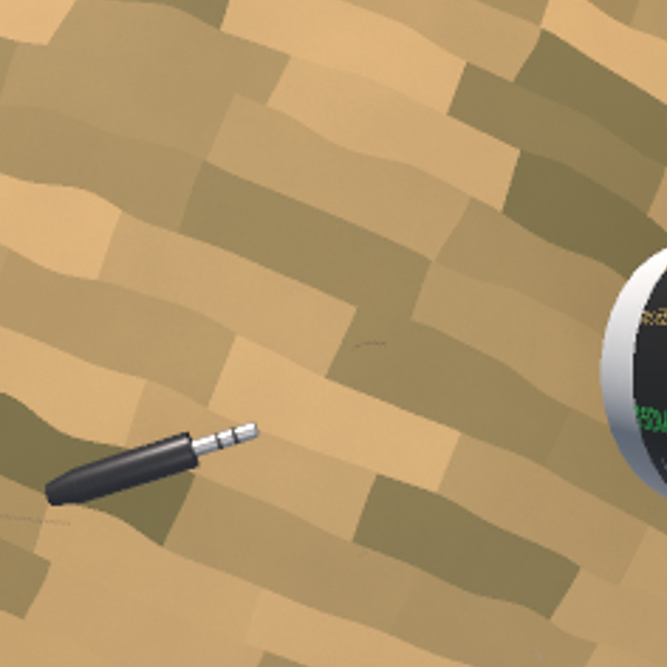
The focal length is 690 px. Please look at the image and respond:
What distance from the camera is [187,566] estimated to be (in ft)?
0.461

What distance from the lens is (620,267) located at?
0.151 meters

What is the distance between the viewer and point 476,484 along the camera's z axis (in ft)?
0.481

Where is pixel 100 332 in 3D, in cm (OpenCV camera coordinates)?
(-4.9, -0.1, 14.1)

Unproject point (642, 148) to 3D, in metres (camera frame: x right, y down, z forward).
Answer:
(0.074, -0.047, 0.153)

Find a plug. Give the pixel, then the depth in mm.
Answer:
(139, 464), 133 mm

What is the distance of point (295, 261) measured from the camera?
14.5 cm

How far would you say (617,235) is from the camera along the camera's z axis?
151 millimetres

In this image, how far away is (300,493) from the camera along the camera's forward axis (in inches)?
5.64

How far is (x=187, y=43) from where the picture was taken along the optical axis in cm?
14.4

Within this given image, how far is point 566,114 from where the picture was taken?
151 millimetres
